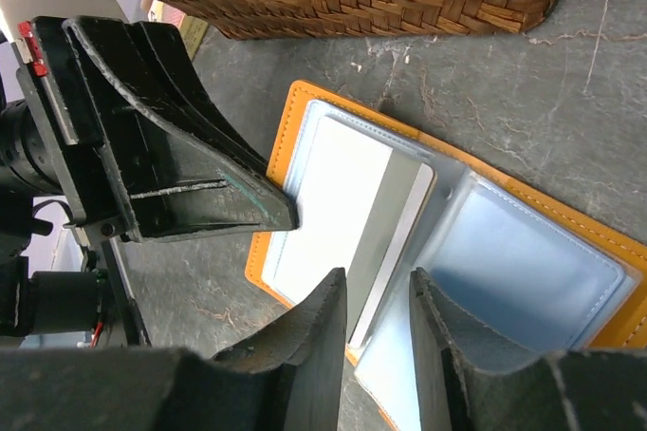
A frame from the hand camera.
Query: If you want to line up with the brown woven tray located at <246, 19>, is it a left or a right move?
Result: left
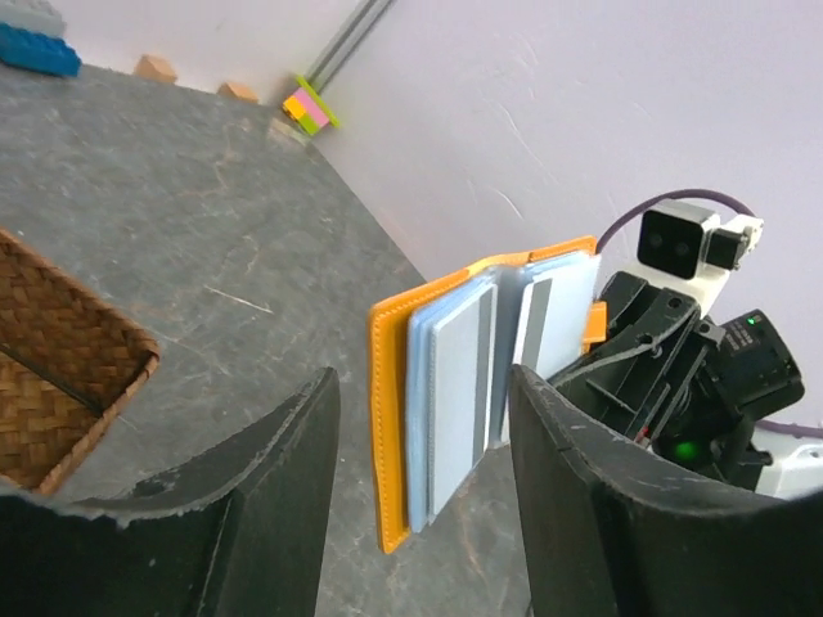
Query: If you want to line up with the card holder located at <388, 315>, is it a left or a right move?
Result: left
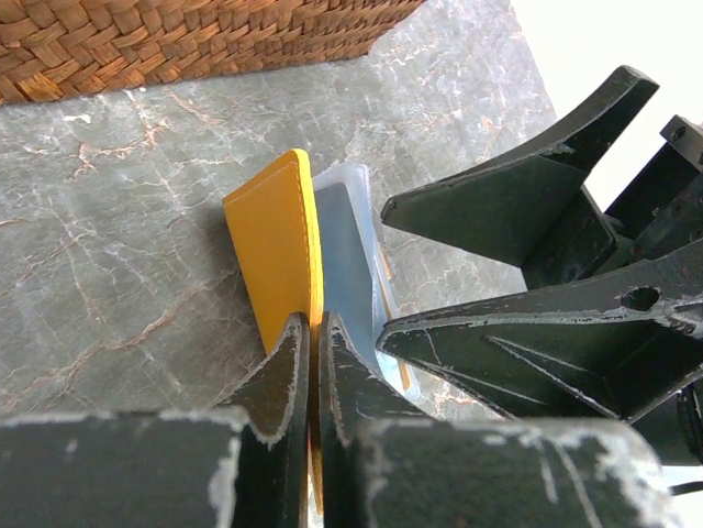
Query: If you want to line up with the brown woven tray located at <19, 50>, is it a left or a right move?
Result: left
